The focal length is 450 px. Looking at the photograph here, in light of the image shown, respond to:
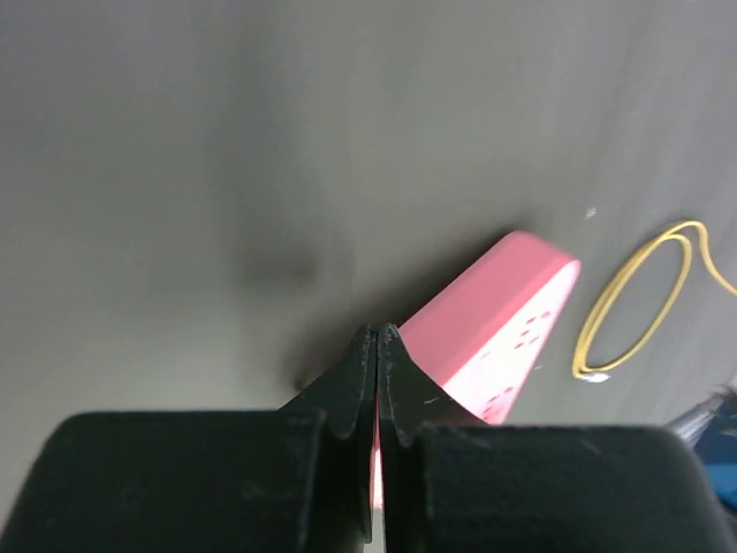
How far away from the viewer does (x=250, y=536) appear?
29 millimetres

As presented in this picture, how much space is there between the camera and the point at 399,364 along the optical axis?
4.18 inches

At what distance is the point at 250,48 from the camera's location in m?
0.114

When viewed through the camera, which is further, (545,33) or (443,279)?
(443,279)

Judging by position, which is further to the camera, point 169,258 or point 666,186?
point 666,186

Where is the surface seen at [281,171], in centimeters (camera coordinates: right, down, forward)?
(-2.8, -3.2, 13.5)

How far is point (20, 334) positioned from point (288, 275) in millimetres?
76

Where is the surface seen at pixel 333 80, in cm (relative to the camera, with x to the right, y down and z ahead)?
(-1.2, -5.7, 13.0)

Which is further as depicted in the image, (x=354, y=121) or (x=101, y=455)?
(x=354, y=121)

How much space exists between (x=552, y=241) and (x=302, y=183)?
14.3cm

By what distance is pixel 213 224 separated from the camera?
0.432 feet

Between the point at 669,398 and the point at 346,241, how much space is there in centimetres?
50.7

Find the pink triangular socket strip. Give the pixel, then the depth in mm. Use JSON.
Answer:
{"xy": [493, 323], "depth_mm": 169}

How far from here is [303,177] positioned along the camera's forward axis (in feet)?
0.458

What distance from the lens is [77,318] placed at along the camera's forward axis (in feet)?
0.407

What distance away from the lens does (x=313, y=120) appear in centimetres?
13.2

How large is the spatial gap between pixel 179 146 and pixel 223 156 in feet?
0.039

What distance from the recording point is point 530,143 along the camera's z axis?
185 millimetres
